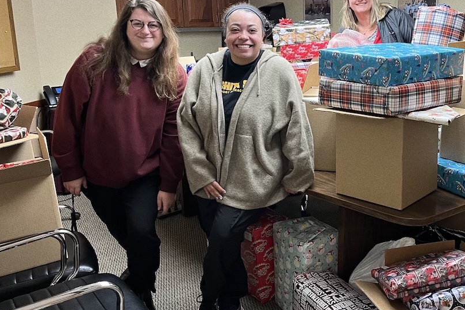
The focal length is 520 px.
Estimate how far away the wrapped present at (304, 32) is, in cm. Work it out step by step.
Endpoints: (272, 35), (330, 29)
Real span ≈ 32.2 cm
Span in pixels = sqrt((330 - 272)^2 + (35 - 29)^2) = 58 px
Distance from the camera = focal length * real span / span in pixels = 520 * 32.2 / 58 = 288.7 cm
